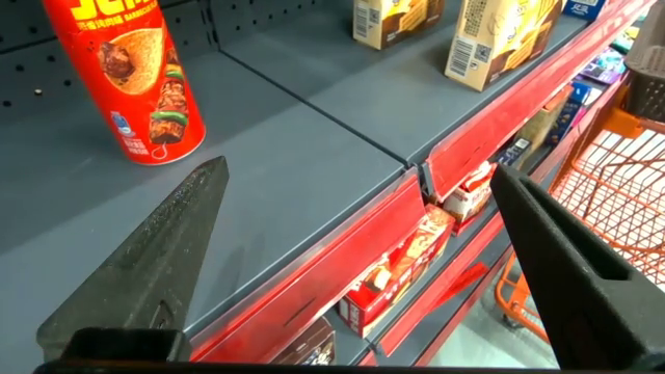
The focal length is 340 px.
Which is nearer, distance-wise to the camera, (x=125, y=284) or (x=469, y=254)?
(x=125, y=284)

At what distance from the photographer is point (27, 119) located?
31.2 cm

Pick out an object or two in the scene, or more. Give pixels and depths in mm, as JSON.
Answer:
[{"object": "shelved red chip can", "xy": [151, 94], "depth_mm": 232}, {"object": "grey shelf", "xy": [311, 114], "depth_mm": 305}]

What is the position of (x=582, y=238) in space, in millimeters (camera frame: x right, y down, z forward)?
(66, 12, 89)

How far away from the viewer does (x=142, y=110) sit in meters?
0.235

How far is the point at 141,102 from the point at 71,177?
9.0 cm

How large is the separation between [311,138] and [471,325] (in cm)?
100.0

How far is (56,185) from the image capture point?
0.836 feet

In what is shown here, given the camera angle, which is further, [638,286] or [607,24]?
[607,24]

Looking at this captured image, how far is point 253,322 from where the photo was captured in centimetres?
19.4

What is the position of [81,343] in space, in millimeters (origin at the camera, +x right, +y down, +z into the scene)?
(-47, 28, 64)

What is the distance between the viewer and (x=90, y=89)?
227mm

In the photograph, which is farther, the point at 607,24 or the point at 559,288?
the point at 607,24

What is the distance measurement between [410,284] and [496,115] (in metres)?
0.371

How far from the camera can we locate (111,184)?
25.3 centimetres

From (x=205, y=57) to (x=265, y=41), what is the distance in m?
0.072

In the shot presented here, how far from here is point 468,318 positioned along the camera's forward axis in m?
1.063

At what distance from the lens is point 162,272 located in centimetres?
8.1
